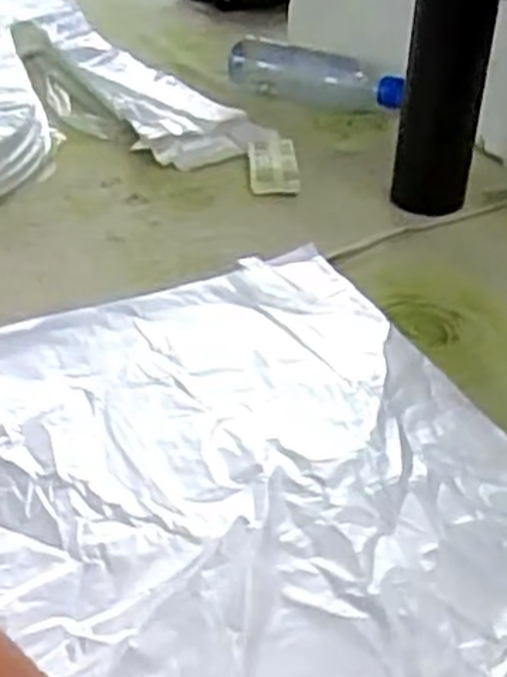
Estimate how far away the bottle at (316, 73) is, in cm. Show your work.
Edge pixels: (228, 59), (403, 96)
Physical size: about 19.9 cm
Size in the image = sqrt((403 - 228)^2 + (96 - 59)^2) = 179 px
Focal length: about 930 px
Distance from the camera = focal length * physical size / size in the image = 930 * 19.9 / 179 = 103.4 cm
